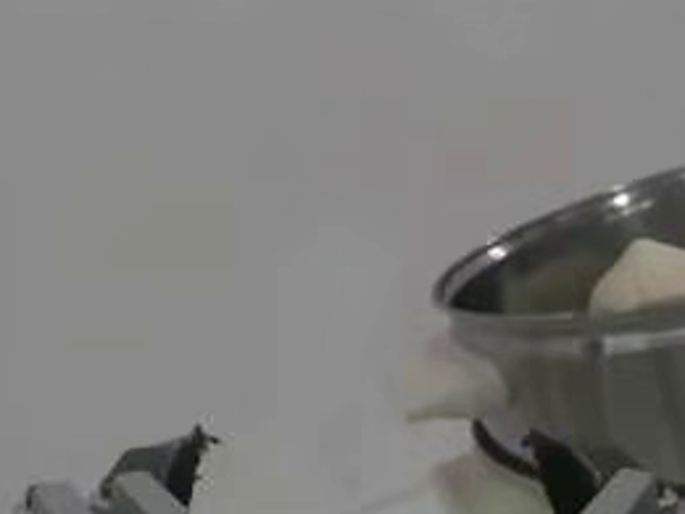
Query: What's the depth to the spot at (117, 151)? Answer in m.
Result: Somewhere near 0.665 meters.
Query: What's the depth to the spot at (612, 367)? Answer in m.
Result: Somewhere near 0.307 meters.
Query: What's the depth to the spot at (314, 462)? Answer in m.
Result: Somewhere near 0.724 meters.
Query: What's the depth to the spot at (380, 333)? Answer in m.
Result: Somewhere near 0.717 meters.
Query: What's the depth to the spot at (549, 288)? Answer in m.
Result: Somewhere near 0.503 meters.
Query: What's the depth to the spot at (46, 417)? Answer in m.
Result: Somewhere near 0.686 meters.
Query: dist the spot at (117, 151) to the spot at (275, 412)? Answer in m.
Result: ~0.245 meters
